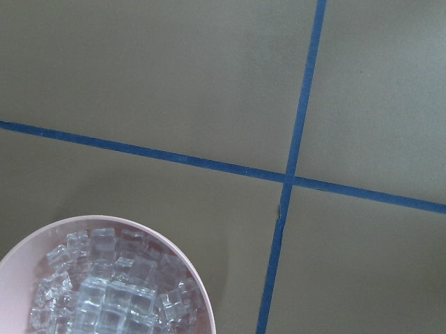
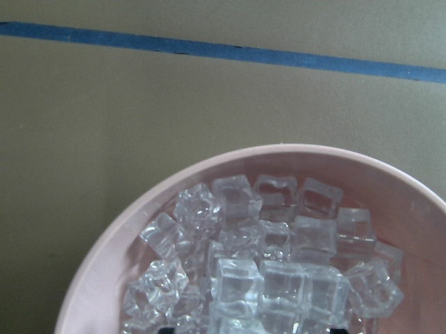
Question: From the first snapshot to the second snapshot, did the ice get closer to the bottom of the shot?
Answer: No

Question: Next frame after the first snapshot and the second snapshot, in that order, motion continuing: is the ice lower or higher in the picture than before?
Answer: Higher

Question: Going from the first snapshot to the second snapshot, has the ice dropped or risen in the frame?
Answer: Risen

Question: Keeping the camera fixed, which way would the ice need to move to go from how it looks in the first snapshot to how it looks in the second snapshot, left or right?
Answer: Right

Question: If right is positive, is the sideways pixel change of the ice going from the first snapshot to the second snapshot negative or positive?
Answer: Positive

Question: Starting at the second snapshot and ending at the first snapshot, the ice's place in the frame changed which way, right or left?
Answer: Left

